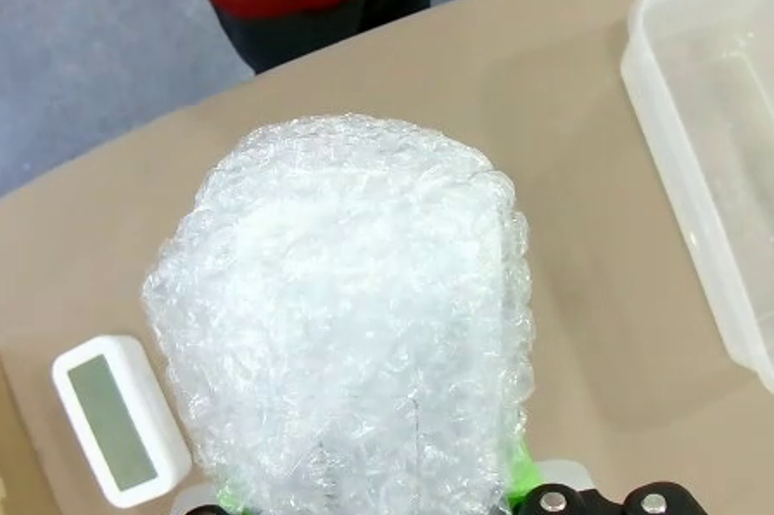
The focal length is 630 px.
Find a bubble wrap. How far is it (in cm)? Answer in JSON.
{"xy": [337, 294], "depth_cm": 9.7}
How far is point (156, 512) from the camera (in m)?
0.502
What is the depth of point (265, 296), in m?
0.098
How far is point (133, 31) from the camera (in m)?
1.521
